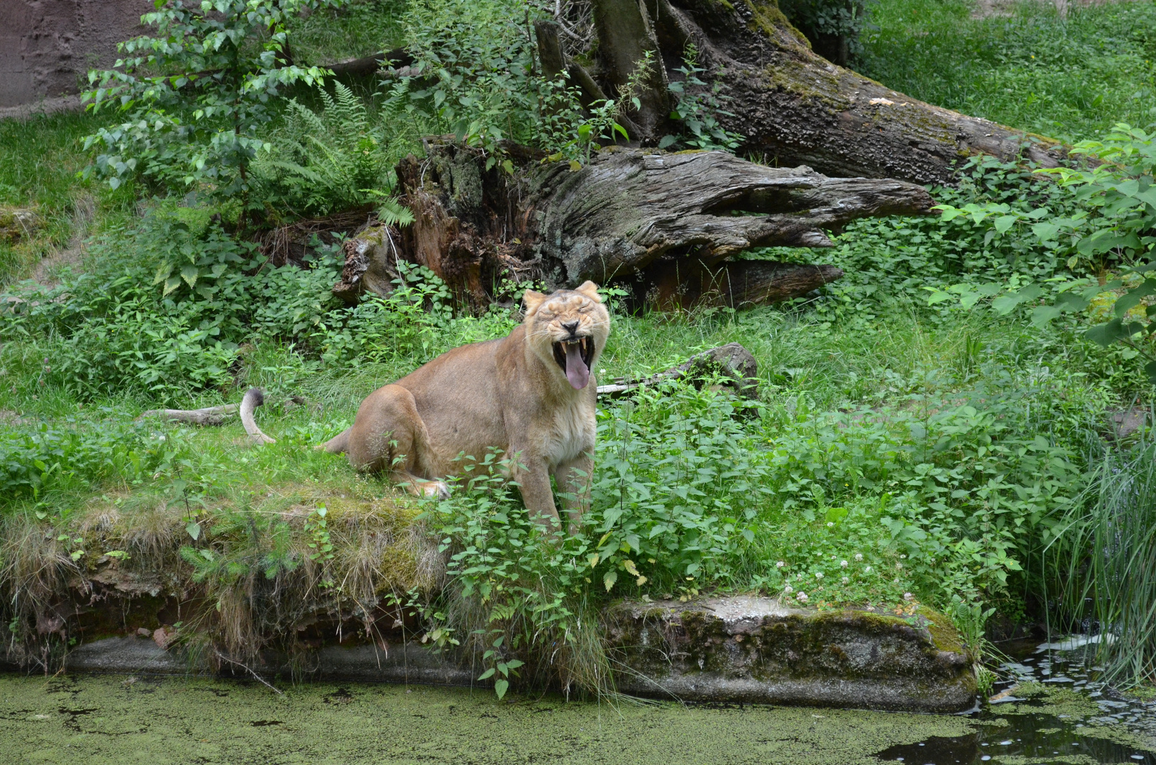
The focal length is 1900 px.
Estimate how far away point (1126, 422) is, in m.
12.53
